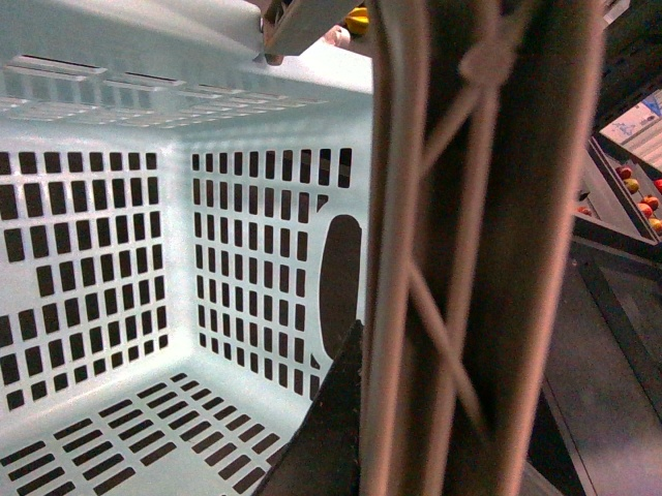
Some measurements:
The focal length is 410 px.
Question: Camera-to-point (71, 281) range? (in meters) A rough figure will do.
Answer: 0.29 m

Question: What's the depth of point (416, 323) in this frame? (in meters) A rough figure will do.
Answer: 0.07 m

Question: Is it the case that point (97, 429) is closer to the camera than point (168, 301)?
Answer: Yes

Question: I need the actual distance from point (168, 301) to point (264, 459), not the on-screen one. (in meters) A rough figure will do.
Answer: 0.16 m

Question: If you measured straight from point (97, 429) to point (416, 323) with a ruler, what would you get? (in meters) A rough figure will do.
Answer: 0.30 m

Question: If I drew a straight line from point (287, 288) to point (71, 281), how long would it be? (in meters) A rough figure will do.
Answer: 0.15 m

